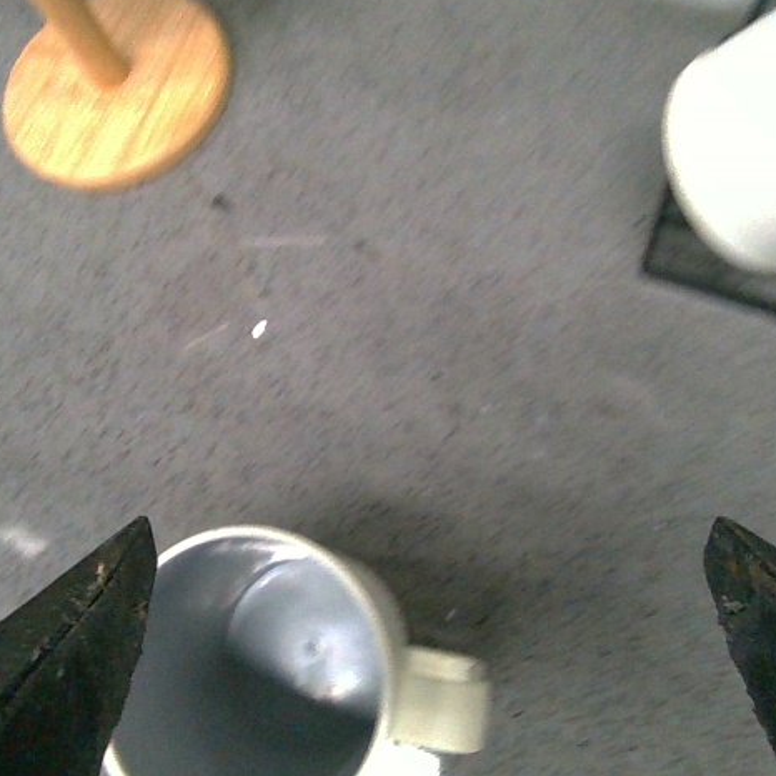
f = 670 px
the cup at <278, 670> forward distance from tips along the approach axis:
9.2 centimeters
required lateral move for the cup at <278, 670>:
Left
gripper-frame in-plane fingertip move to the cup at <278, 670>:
Left 4.1 centimeters and down 15.5 centimeters
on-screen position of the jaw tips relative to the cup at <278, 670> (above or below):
Above
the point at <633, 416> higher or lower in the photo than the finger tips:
Higher
